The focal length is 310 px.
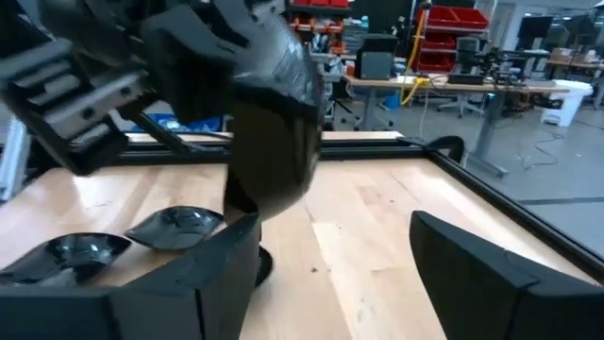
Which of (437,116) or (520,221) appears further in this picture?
(437,116)

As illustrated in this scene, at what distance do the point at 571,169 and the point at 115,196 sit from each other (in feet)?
12.276

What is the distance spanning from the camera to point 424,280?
0.312 feet

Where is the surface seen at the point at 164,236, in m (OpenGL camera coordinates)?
(-0.160, -0.074, -0.352)

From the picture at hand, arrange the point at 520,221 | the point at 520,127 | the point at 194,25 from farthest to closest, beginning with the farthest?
the point at 520,127 > the point at 520,221 > the point at 194,25

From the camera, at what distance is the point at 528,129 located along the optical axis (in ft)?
12.854

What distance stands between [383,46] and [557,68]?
3898 mm

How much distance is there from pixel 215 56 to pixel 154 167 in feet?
1.569

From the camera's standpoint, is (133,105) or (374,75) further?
(374,75)

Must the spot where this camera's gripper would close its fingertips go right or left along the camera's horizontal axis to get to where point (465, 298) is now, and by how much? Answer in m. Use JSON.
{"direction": "right", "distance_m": 0.029}

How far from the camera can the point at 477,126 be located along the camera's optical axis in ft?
12.485

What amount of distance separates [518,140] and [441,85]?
2.035m

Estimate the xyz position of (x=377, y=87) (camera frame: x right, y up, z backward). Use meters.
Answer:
(0.535, 0.610, -2.191)

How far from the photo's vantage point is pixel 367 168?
601 mm

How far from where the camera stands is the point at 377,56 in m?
2.120

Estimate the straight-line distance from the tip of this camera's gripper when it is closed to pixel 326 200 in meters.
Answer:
0.374

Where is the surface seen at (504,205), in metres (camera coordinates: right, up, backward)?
(0.312, -0.051, -0.471)

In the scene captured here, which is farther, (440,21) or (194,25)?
(440,21)

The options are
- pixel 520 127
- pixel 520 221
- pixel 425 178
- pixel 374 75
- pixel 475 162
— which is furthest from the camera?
pixel 520 127

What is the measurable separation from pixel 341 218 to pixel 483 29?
16.233 feet

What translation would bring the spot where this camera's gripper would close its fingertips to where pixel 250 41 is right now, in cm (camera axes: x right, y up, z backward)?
(-3.6, 8.2, -3.9)

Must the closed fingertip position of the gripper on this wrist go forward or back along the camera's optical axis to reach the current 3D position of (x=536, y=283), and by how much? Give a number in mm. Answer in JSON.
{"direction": "back", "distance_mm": 51}

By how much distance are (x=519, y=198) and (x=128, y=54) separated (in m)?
2.823

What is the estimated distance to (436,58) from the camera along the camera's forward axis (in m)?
4.289

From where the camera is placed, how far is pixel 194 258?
2.75 inches

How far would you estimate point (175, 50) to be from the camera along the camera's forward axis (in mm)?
142

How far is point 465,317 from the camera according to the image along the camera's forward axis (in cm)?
7.5
